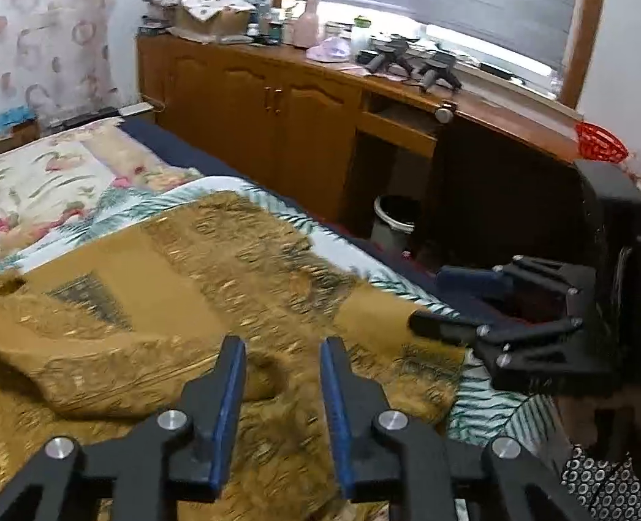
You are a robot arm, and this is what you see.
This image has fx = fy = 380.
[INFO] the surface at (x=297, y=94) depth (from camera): 137.2 centimetres.
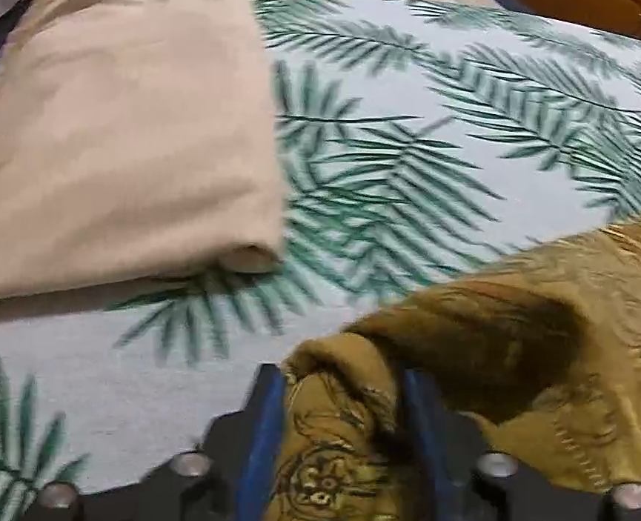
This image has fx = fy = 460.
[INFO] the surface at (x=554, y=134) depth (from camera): 22.7 centimetres.
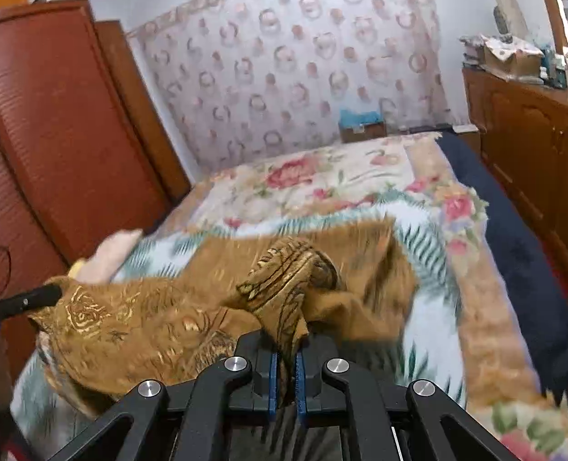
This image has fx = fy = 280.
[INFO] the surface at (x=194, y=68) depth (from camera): 191.1 centimetres.
